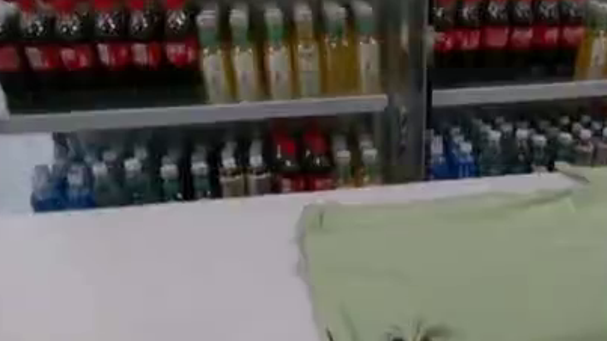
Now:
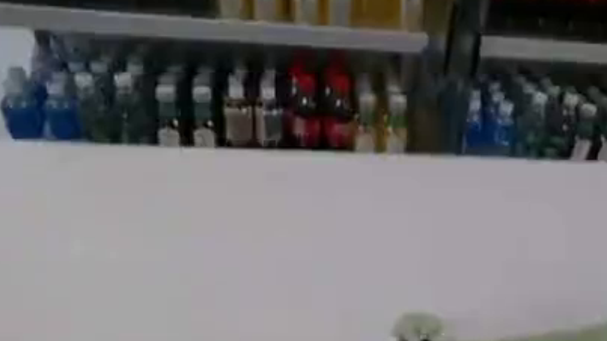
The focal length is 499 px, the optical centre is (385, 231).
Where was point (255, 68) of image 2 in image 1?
[243, 141]
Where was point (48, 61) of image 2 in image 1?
[67, 156]
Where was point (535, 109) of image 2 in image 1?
[491, 145]
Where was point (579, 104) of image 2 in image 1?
[530, 137]
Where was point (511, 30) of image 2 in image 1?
[459, 82]
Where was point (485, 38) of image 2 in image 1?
[436, 91]
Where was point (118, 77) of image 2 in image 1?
[127, 163]
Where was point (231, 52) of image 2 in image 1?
[222, 131]
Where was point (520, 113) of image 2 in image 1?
[479, 150]
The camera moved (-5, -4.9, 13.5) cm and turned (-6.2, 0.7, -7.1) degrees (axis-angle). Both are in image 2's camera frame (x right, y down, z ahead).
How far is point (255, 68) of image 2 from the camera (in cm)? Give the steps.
Same point in image 1: (243, 141)
Lens distortion: small
With the camera's turn undone = (243, 141) rotated by (6.2, -0.7, 7.1) degrees = (248, 66)
Disparity in x = 248 − 255 = -7 px, too small to triangulate
Depth by eye ≈ 119.5 cm
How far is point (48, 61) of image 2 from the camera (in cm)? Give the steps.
Same point in image 1: (67, 156)
Lens distortion: small
With the camera's turn undone = (67, 156) rotated by (6.2, -0.7, 7.1) degrees = (65, 58)
Disparity in x = 65 − 48 = 17 px
Pixels from centre = 65 − 385 = -320 px
Depth = (focal length × move right − pixels from centre × move ahead) ÷ disparity = (499 × (-5) − (-320) × 13.5) ÷ 17 = (-2495 − (-4320)) ÷ 17 = 1825 ÷ 17 = 107.4 cm
